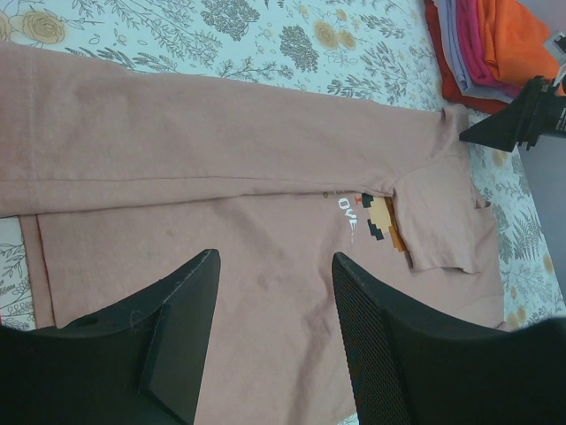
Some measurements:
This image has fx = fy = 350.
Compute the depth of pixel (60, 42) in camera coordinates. About 26.5 cm.
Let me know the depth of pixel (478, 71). About 53.7 cm.
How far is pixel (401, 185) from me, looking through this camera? About 45.4 cm.
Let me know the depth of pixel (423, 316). About 7.8 cm.
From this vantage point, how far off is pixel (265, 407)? About 29.4 cm.
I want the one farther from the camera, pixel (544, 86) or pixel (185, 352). Pixel (544, 86).
